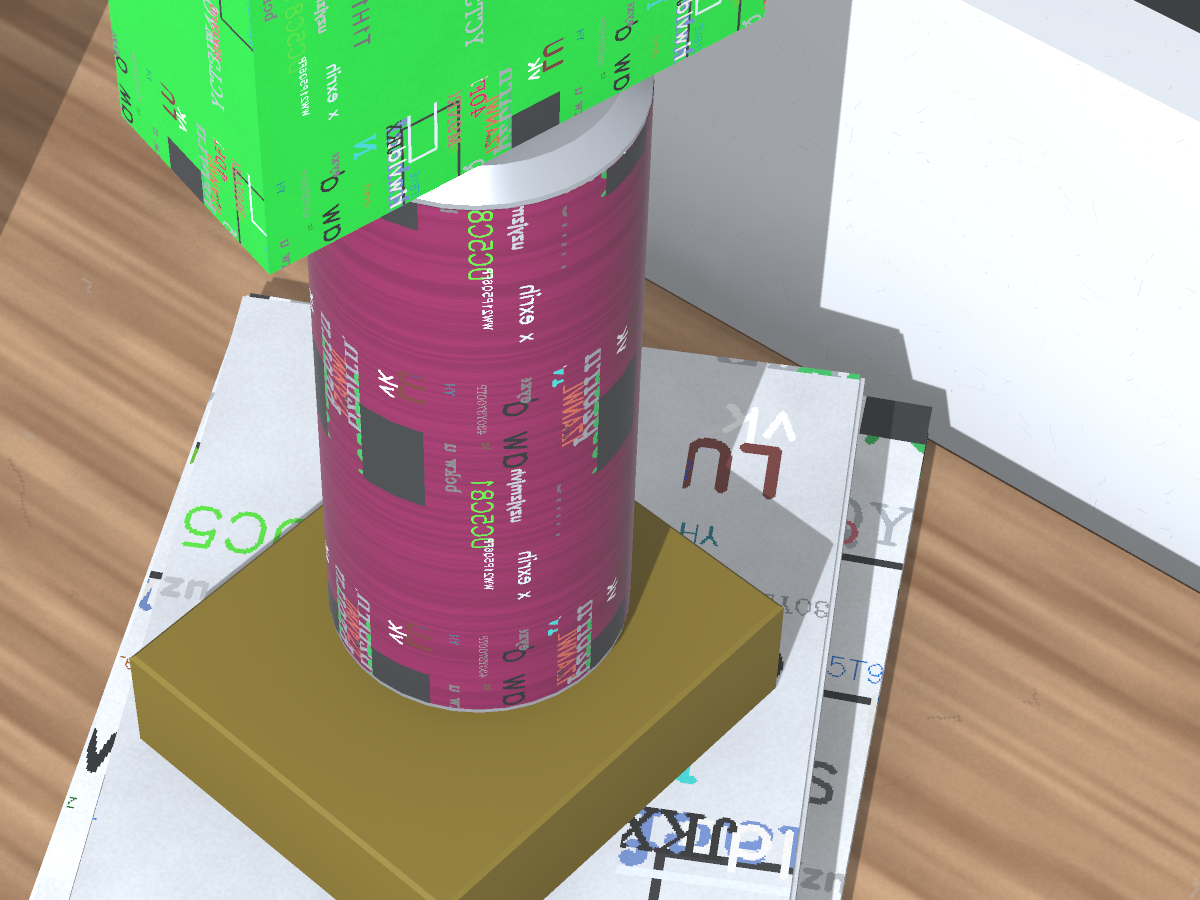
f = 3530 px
Find the real distance, not the image one, between the spot at pixel [621, 781] and the spot at pixel [49, 730]. Tell me briefly.
It's about 127 mm.
Tell me the distance from the viewpoint to the spot at pixel [621, 781]. Tell me briefly.
613 mm.
Let me know the depth of the can seen at [488, 416]. Tell me briefly.
544 mm from the camera.
Which has the lower depth value, the spot at pixel [302, 689] or the spot at pixel [19, 383]? Tell me briefly.
Going with the spot at pixel [302, 689].
